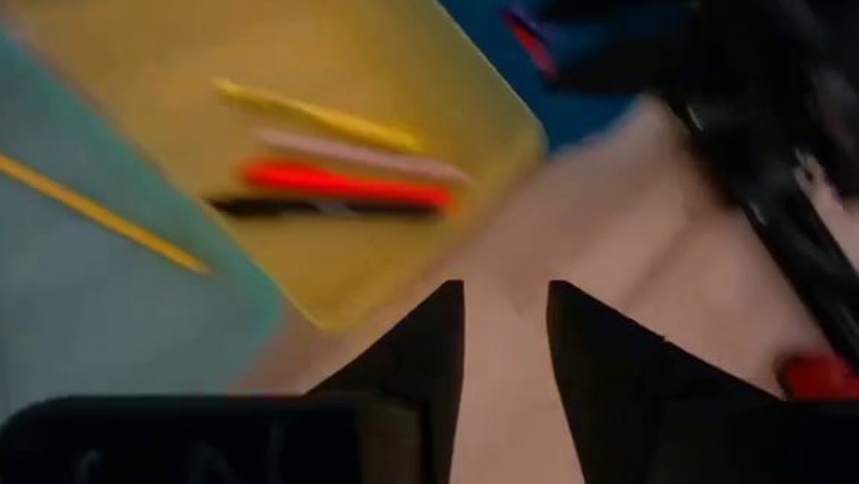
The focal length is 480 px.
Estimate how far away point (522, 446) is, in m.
0.321
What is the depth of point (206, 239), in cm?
26.9
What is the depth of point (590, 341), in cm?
7.6
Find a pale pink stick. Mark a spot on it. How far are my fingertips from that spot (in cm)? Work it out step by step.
Where the fingertips would meet: pixel (511, 306), depth ~ 11.0 cm
Pale pink stick: pixel (407, 165), depth ~ 32.7 cm
Ahead = object depth - fingertip depth = 32.7 - 11.0 = 21.7 cm
Right of the fingertips ~ -5.1 cm
Down from the fingertips ~ -5.8 cm
Straight-line distance = sqrt(ahead**2 + right**2 + down**2) = sqrt(21.7**2 + (-5.1)**2 + (-5.8)**2) = 23.0 cm
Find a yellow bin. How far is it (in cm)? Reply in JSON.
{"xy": [318, 25], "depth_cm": 32.7}
